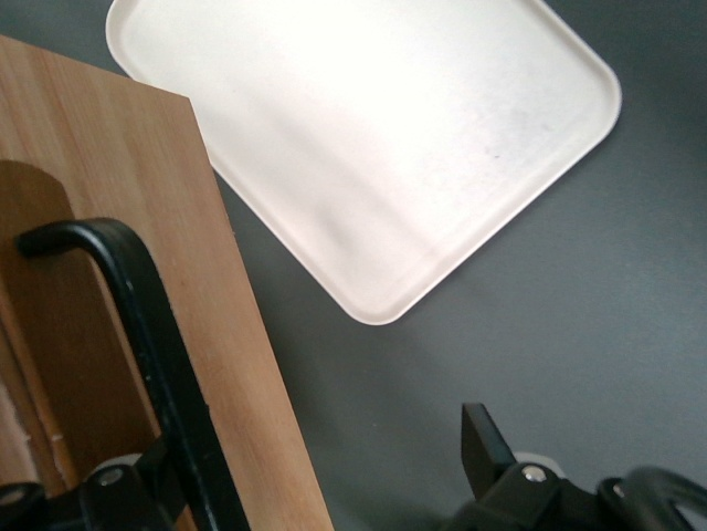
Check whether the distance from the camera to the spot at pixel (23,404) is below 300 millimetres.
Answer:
Yes.
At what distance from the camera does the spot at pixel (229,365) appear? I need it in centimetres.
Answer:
19.0
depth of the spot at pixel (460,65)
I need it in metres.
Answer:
0.323
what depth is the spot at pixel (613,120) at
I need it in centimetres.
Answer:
30.2
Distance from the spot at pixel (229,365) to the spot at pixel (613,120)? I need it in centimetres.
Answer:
30.4
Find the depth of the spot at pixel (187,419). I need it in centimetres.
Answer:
11.1
